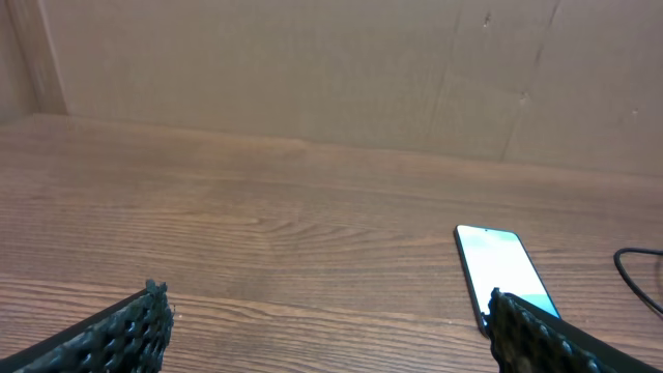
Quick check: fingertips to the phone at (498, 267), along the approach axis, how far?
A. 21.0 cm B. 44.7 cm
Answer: A
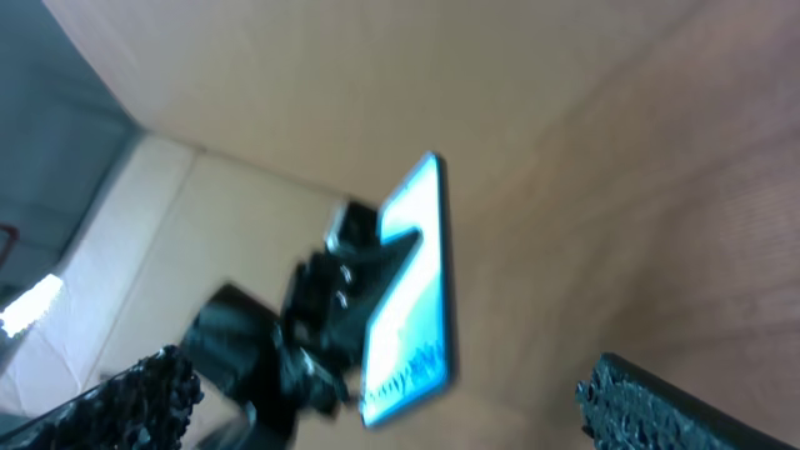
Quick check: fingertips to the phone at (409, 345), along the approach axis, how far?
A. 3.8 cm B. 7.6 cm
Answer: B
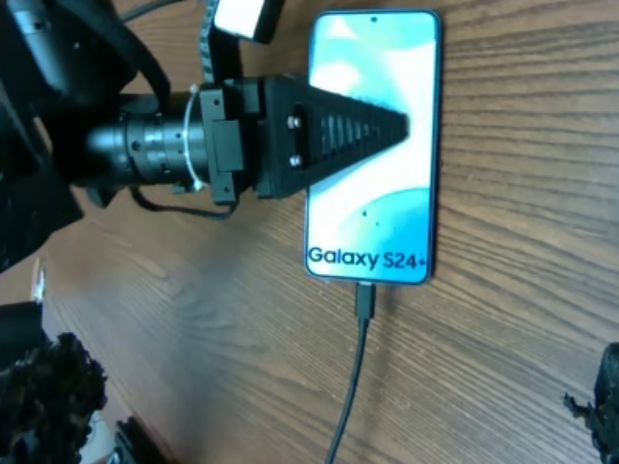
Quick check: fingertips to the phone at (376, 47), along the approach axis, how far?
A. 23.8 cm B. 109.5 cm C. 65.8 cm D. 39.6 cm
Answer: A
